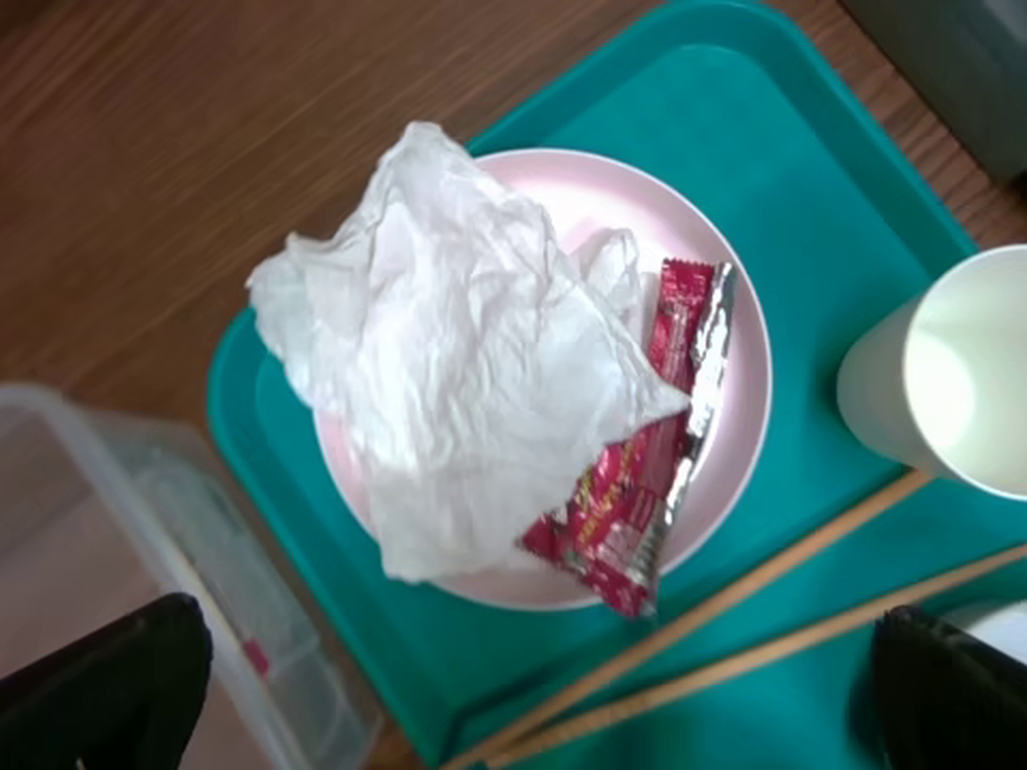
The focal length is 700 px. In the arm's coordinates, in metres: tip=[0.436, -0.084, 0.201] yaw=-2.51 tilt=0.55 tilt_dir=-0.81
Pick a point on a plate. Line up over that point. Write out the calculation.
Plate: pixel (595, 193)
Going straight down, the gripper lands at: (575, 511)
Error right in the picture ≈ 0.008 m
Error up in the picture ≈ 0.132 m
Picture right, in the arm's axes = (cos(yaw), sin(yaw)) = (cos(-2.51), sin(-2.51)) = (-0.807, -0.590)
Picture up, in the arm's axes = (-sin(yaw), cos(yaw)) = (0.590, -0.807)
Move = error right * picture right + error up * picture up = 0.008 * (-0.807, -0.590) + 0.132 * (0.590, -0.807) = (0.071, -0.111) m
Goal = tip + move = (0.436, -0.084) + (0.071, -0.111) = (0.507, -0.195) m
Length of the move = sqrt(0.071^2 + (-0.111)^2) = 0.132 m
Already lined up (within 0.02 m)? 0.132 >= 0.02, so no
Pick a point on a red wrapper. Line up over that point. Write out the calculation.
Red wrapper: pixel (595, 537)
Going straight down, the gripper lands at: (575, 511)
Error right in the picture ≈ 0.009 m
Error up in the picture ≈ -0.010 m
Picture right, in the arm's axes = (cos(yaw), sin(yaw)) = (cos(-2.51), sin(-2.51)) = (-0.807, -0.590)
Picture up, in the arm's axes = (-sin(yaw), cos(yaw)) = (0.590, -0.807)
Move = error right * picture right + error up * picture up = 0.009 * (-0.807, -0.590) + (-0.010) * (0.590, -0.807) = (-0.013, 0.003) m
Goal = tip + move = (0.436, -0.084) + (-0.013, 0.003) = (0.423, -0.081) m
Length of the move = sqrt((-0.013)^2 + 0.003^2) = 0.013 m
Already lined up (within 0.02 m)? 0.013 < 0.02, so yes
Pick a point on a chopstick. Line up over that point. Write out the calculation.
Chopstick: pixel (852, 619)
Going straight down, the gripper lands at: (575, 511)
Error right in the picture ≈ 0.114 m
Error up in the picture ≈ -0.044 m
Picture right, in the arm's axes = (cos(yaw), sin(yaw)) = (cos(-2.51), sin(-2.51)) = (-0.807, -0.590)
Picture up, in the arm's axes = (-sin(yaw), cos(yaw)) = (0.590, -0.807)
Move = error right * picture right + error up * picture up = 0.114 * (-0.807, -0.590) + (-0.044) * (0.590, -0.807) = (-0.118, -0.032) m
Goal = tip + move = (0.436, -0.084) + (-0.118, -0.032) = (0.318, -0.116) m
Length of the move = sqrt((-0.118)^2 + (-0.032)^2) = 0.122 m
Already lined up (within 0.02 m)? 0.122 >= 0.02, so no
